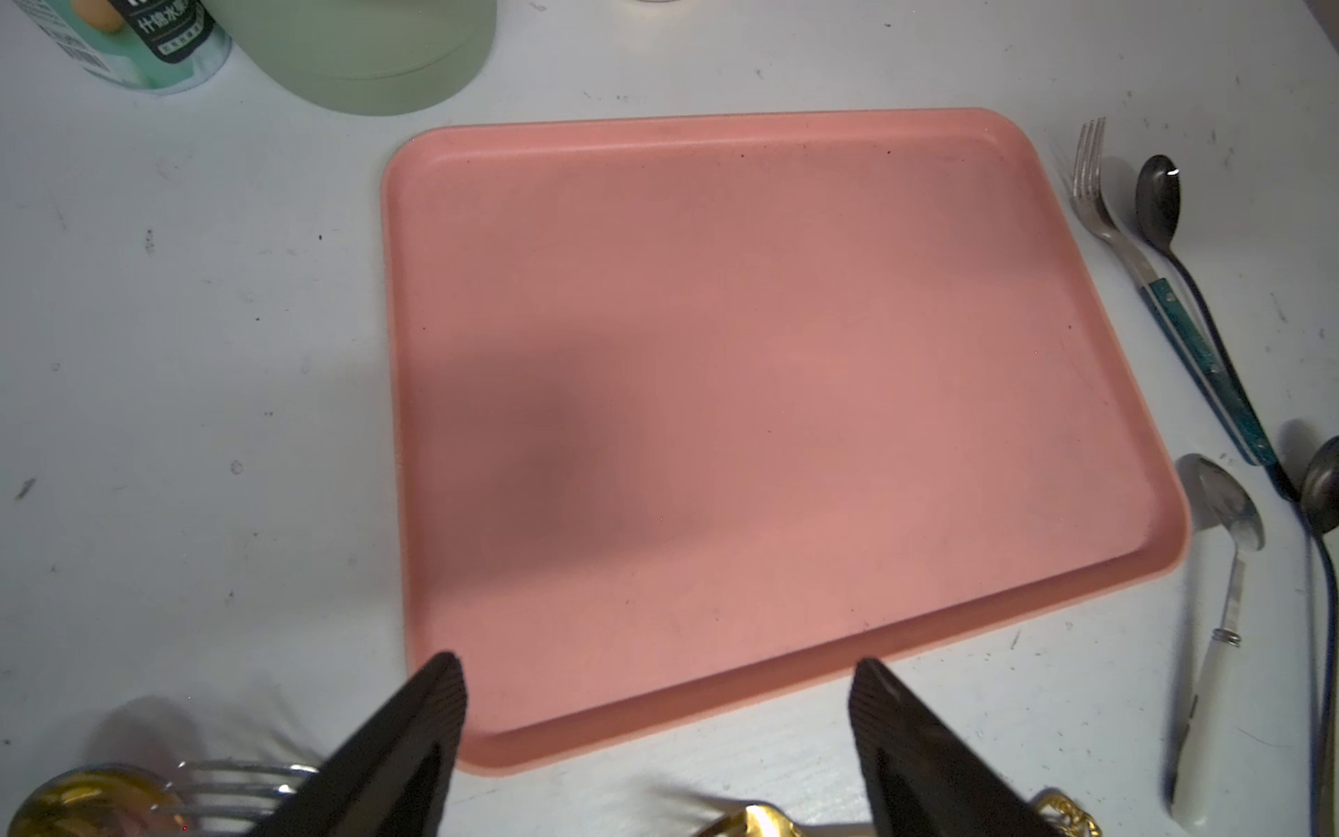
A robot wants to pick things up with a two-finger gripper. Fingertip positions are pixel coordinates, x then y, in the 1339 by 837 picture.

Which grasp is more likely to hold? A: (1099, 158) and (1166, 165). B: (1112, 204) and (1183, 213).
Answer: B

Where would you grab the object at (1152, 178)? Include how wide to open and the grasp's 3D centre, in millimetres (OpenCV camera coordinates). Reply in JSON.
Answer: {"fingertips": [[1110, 206], [1184, 212]], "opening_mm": 59, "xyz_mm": [321, -123, 308]}

